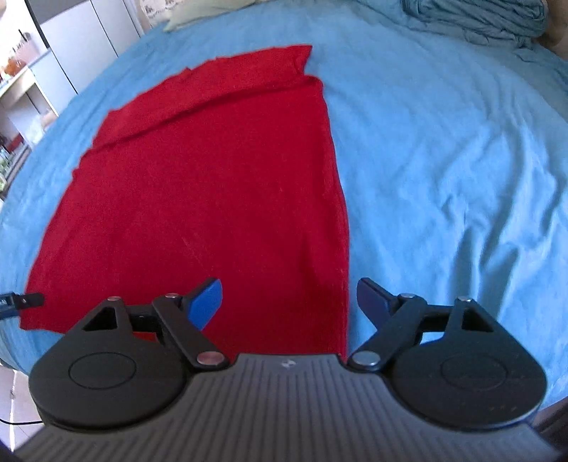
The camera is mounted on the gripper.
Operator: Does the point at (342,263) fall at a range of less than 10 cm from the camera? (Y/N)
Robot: N
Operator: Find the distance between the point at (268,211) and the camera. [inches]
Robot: about 8.3 in
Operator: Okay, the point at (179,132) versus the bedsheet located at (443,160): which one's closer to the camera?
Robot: the bedsheet located at (443,160)
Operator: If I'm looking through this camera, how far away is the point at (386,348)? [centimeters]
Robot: about 6.1 cm
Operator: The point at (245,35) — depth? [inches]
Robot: about 22.2 in
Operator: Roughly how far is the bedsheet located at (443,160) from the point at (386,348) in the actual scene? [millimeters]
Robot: about 210 mm
